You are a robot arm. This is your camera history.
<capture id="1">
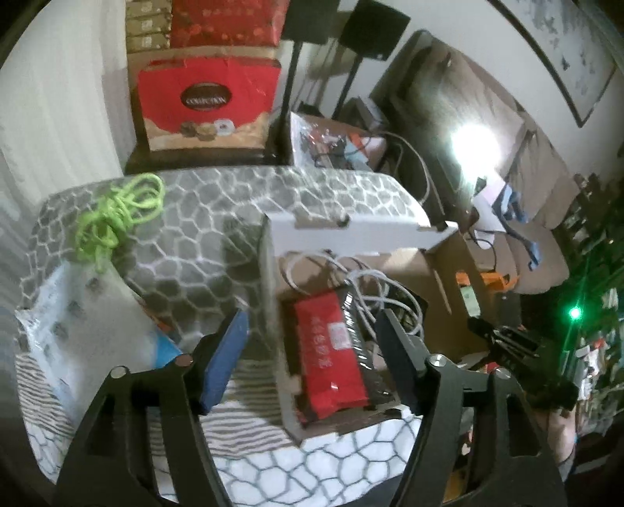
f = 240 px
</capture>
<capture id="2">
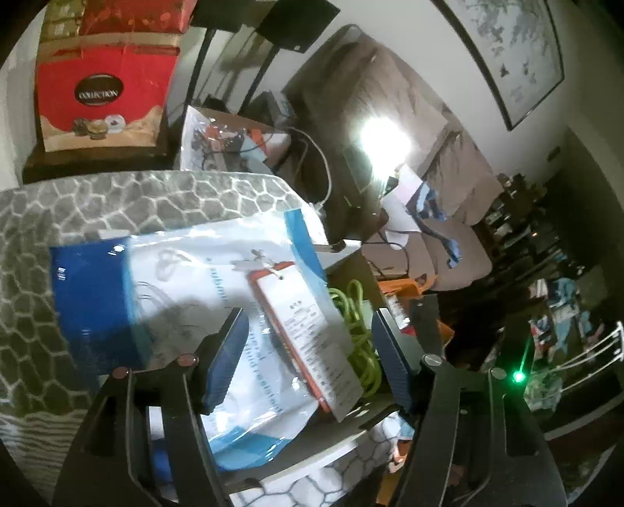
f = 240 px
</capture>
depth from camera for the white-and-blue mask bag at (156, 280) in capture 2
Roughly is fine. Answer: 5 in or so.
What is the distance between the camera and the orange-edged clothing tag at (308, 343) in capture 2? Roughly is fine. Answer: It's about 7 in away.
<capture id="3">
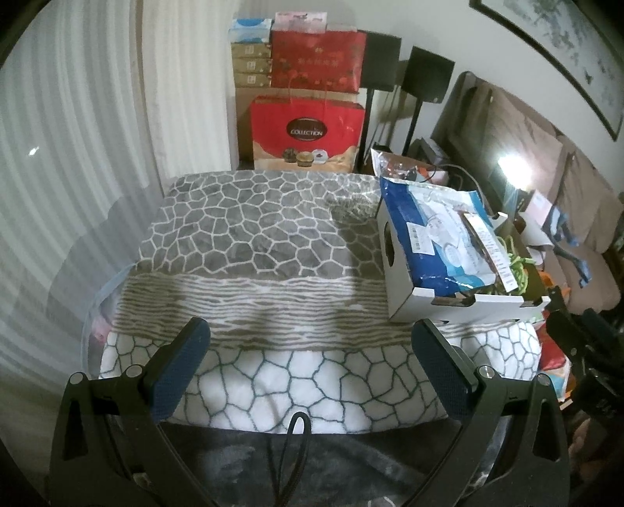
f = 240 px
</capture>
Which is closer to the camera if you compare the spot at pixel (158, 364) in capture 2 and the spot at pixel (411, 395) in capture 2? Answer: The spot at pixel (411, 395) in capture 2 sits closer.
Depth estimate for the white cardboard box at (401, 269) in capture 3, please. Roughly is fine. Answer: 9 in from the camera.
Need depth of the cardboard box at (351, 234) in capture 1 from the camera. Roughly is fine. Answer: The camera is 10 in from the cardboard box at (351, 234) in capture 1.
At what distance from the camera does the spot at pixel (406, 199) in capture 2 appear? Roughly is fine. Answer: Looks like 37 in.
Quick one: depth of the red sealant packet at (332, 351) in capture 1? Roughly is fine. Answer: I'd estimate 6 in.
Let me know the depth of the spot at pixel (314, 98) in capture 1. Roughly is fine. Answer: Approximately 37 in.
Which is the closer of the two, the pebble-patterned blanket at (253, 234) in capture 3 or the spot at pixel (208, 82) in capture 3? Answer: That would be the pebble-patterned blanket at (253, 234) in capture 3.
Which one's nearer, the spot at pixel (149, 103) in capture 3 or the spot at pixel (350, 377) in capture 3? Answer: Pretty sure it's the spot at pixel (350, 377) in capture 3.
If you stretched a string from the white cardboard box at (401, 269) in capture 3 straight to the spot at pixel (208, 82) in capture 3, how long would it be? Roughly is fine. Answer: About 21 in apart.
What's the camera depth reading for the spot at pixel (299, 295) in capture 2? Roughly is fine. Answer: The spot at pixel (299, 295) in capture 2 sits about 7 in away.
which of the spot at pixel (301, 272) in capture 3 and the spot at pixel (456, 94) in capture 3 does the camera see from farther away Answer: The spot at pixel (456, 94) in capture 3, I'd say.
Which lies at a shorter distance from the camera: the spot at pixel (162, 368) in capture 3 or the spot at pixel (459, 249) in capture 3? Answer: I'd say the spot at pixel (162, 368) in capture 3.
